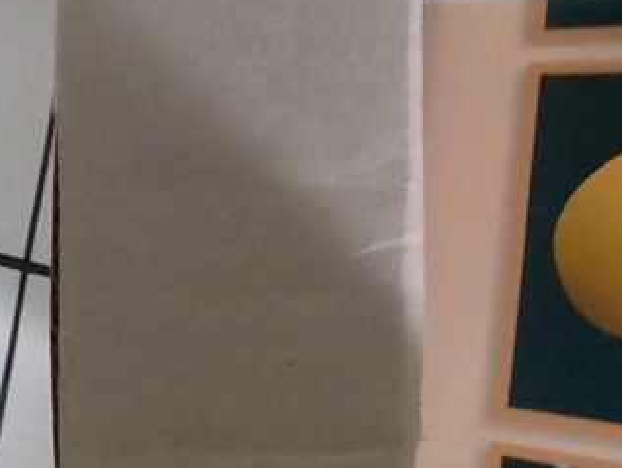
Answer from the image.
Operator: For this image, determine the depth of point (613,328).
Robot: 0.697 m.
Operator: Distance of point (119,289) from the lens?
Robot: 0.060 m.
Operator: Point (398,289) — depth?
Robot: 0.063 m.
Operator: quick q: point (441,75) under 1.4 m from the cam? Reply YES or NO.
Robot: YES.
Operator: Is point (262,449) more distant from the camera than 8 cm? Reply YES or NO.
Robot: NO.
